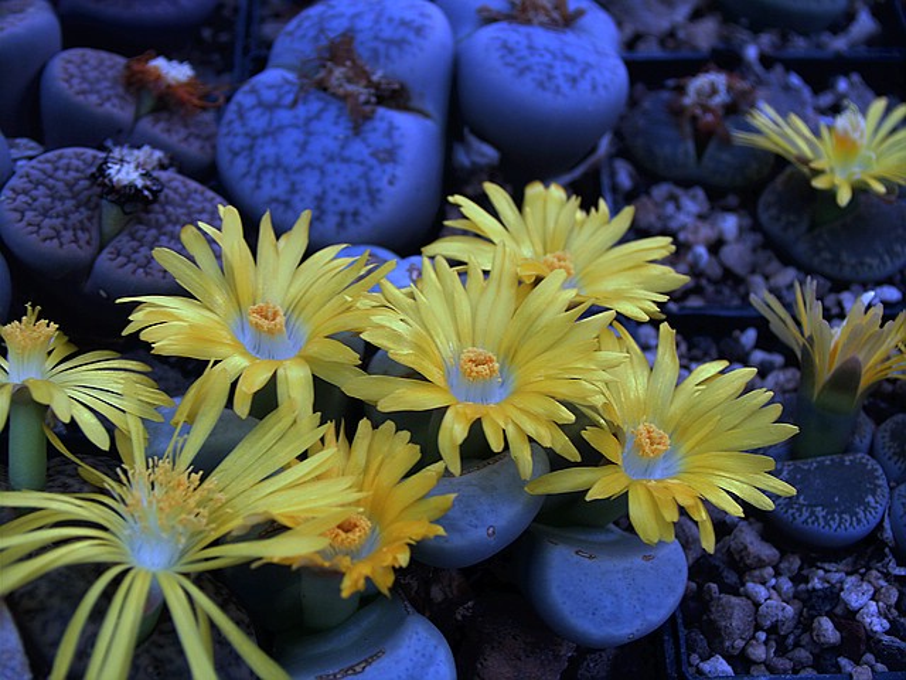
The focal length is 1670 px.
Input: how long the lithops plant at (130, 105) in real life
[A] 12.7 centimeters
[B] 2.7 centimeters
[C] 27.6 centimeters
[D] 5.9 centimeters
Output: [B]
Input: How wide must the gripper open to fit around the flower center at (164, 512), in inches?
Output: 0.4 inches
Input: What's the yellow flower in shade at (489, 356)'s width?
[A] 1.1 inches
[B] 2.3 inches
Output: [A]
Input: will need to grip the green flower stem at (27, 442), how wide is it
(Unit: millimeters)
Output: 4 millimeters
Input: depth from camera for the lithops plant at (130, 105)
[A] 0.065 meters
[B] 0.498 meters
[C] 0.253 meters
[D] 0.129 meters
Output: [C]
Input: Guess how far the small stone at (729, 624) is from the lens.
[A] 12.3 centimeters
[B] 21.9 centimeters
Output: [B]
